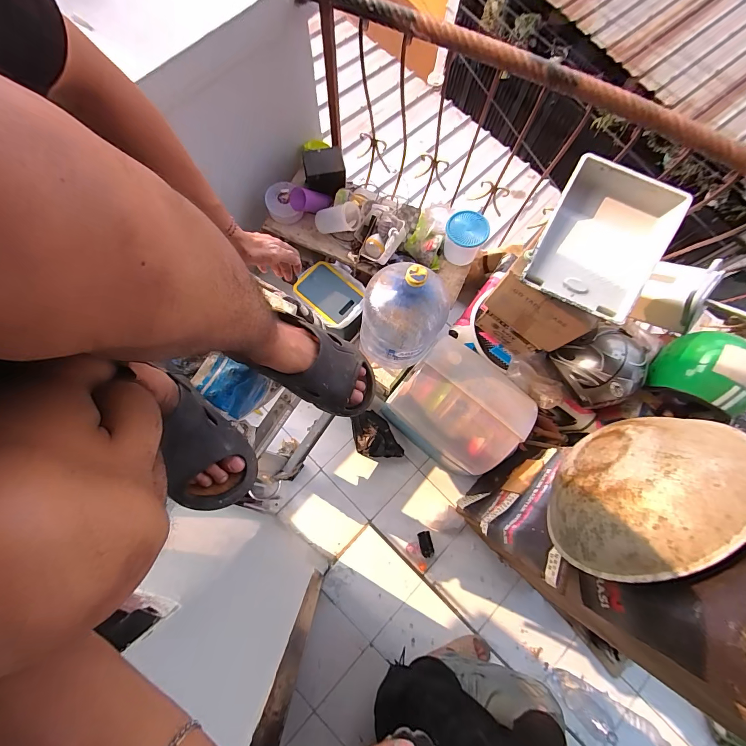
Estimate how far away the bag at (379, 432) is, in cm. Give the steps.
Endpoints: (355, 449), (403, 449)
True size ≈ 21.1 cm
Size in pixels = 403 - 355 = 48 px
Focal length ≈ 350 px
Depth = focal length × true size / size in pixels = 350 × 21.1 / 48 = 153.9 cm
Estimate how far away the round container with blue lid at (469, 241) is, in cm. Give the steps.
Endpoints: (466, 210), (466, 265)
True size ≈ 20.6 cm
Size in pixels = 265 - 210 = 55 px
Depth = focal length × true size / size in pixels = 350 × 20.6 / 55 = 131.1 cm
